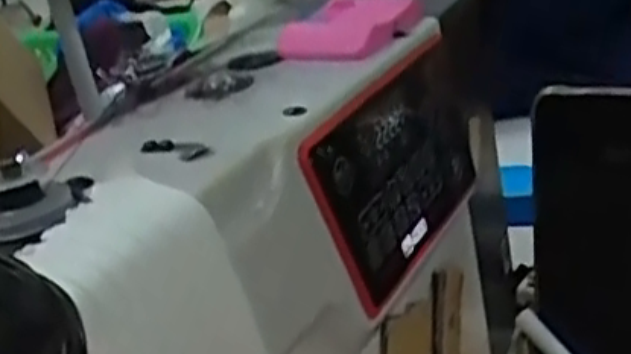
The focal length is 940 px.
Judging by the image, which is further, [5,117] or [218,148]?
[5,117]

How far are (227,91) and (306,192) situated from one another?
66 millimetres

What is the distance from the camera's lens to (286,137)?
0.321m

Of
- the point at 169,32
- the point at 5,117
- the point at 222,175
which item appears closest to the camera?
the point at 222,175

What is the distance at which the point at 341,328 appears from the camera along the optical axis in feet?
1.130

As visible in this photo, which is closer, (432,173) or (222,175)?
(222,175)

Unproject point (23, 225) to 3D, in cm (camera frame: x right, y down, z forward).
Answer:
(-8.0, 1.3, 26.0)

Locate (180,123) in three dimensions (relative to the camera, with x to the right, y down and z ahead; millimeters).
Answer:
(-47, -19, 331)

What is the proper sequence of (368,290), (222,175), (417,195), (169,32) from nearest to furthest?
(222,175) → (368,290) → (417,195) → (169,32)

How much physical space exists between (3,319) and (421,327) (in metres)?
0.239

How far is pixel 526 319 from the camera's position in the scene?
0.464m

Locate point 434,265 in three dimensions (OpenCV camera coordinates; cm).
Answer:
(5.3, 4.0, 42.3)

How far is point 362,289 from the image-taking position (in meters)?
0.344

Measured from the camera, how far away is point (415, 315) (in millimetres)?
409

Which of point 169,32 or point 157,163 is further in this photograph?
point 169,32

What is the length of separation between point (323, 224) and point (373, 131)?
0.181ft

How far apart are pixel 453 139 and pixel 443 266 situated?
0.193 feet

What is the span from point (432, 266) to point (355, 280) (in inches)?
3.41

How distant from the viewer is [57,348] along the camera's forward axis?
0.717 feet

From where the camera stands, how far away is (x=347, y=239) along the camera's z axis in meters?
0.337

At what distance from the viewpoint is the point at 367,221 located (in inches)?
13.81

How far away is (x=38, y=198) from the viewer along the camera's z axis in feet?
0.884

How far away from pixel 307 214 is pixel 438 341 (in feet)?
0.442
